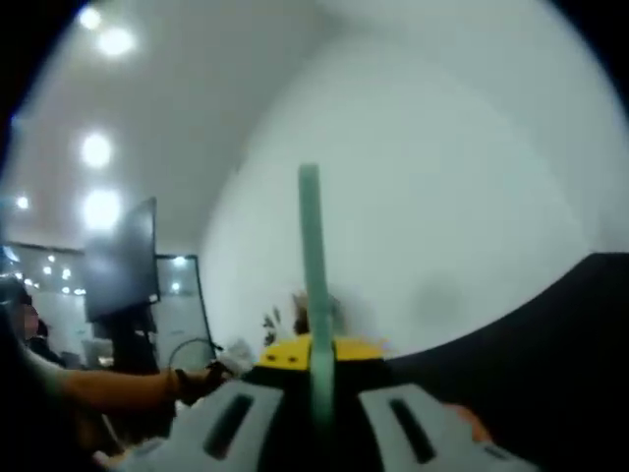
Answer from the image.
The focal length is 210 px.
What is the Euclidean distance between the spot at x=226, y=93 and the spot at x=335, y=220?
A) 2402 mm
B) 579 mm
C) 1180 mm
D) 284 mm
C
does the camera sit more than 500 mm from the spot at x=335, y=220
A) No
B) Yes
B
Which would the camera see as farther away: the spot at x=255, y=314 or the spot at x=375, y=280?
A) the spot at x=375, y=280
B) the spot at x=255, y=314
B
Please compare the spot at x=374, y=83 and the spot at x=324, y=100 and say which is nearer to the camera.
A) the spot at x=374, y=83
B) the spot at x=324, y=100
A
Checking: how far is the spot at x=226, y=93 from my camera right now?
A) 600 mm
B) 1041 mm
B
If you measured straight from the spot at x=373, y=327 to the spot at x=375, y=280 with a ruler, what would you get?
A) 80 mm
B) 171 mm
B
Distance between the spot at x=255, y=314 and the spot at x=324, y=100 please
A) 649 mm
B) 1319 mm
B
